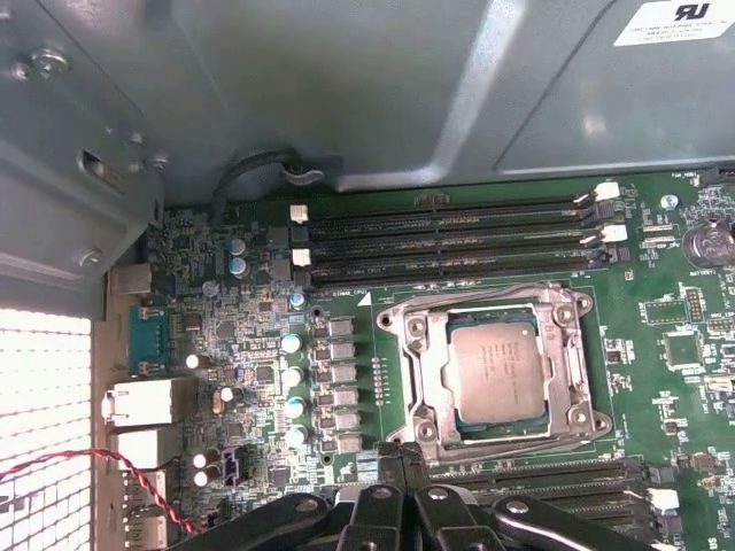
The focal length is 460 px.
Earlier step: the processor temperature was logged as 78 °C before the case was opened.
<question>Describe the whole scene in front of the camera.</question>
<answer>The camera looks into an open grey metal computer case with a green circuit board inside. A silver processor sits in its socket near the middle, with black memory slots above and below it. Black gripper fingers show at the bottom edge, and a red wire comes in from the left.</answer>
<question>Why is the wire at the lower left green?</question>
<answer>The wire at the lower left is red, not green.</answer>
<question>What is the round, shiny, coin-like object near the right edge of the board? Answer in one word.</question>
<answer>Battery</answer>
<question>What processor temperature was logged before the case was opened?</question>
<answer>78 °C</answer>
<question>Am I right that the green motherboard at pixel <265, 343> is closer to the camera than the point at <535, 39>, or not? Return a boolean.</question>
<answer>False</answer>
